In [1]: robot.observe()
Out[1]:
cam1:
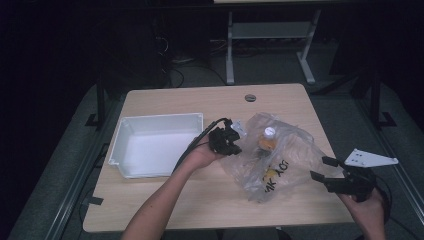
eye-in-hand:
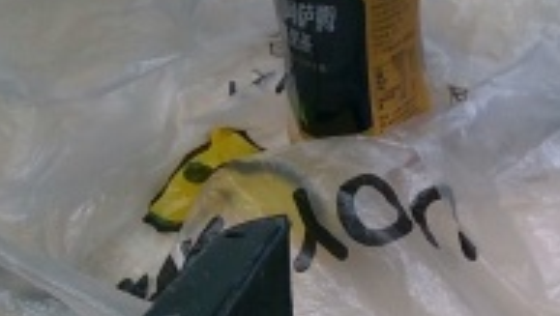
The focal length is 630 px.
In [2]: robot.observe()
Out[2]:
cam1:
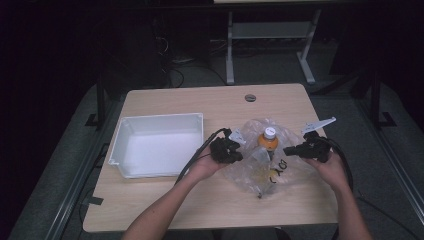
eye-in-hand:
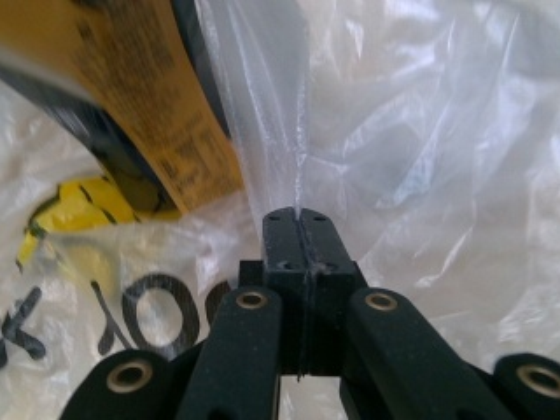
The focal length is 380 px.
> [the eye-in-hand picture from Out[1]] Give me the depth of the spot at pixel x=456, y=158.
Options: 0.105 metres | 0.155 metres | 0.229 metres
0.229 metres
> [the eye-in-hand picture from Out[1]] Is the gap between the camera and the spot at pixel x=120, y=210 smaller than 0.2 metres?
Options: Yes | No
No
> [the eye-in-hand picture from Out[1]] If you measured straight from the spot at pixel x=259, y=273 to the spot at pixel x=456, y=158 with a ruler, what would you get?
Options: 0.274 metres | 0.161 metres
0.161 metres
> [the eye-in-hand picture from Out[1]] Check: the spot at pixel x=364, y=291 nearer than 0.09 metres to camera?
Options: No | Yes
No
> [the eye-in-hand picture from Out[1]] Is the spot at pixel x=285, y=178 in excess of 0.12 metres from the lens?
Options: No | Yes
Yes
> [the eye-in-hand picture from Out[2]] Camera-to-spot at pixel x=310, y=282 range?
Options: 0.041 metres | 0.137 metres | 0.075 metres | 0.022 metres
0.075 metres
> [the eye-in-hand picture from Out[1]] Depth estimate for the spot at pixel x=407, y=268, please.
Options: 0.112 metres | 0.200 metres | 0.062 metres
0.200 metres
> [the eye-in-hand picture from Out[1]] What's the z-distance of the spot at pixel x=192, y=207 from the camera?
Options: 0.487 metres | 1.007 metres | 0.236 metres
0.236 metres
